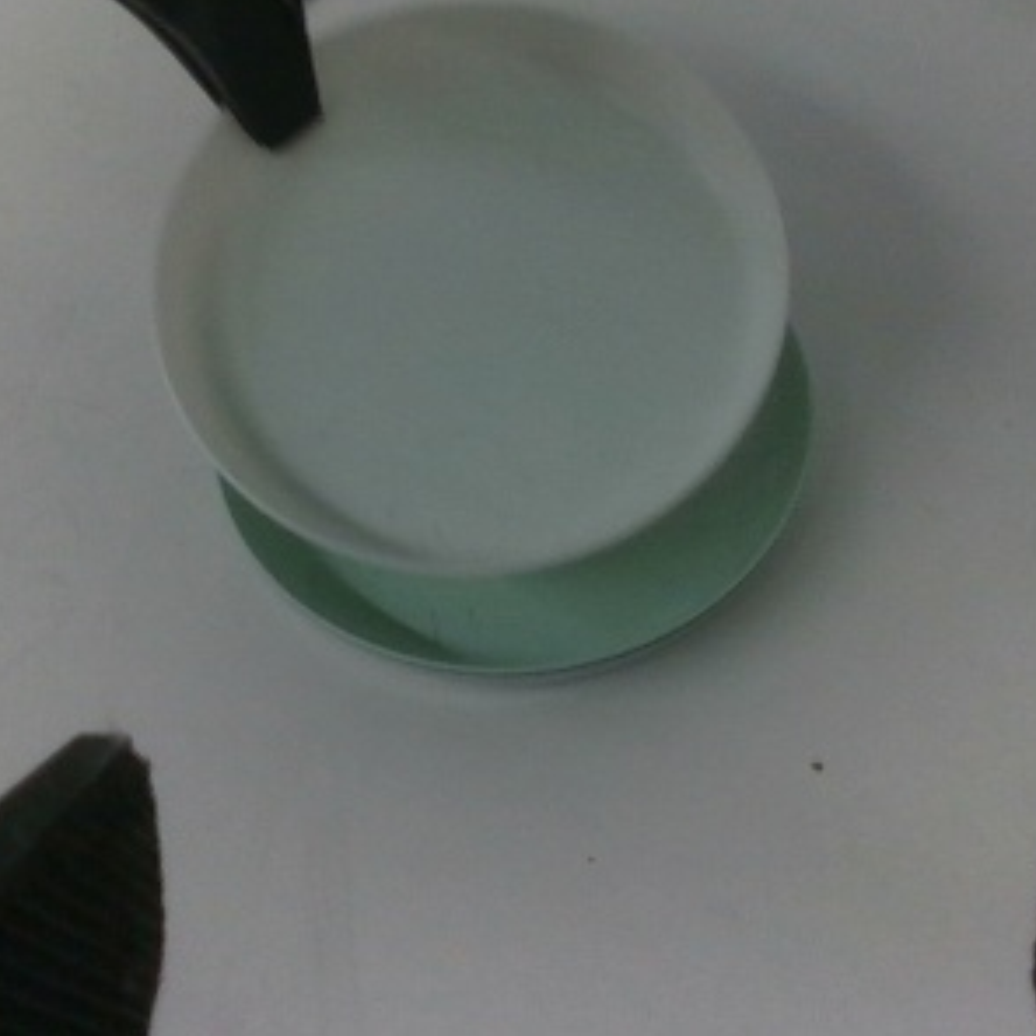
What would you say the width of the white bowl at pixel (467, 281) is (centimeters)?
18.7 centimeters
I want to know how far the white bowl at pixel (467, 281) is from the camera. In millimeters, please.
485 millimeters
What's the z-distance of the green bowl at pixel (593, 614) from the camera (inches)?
18.3 inches
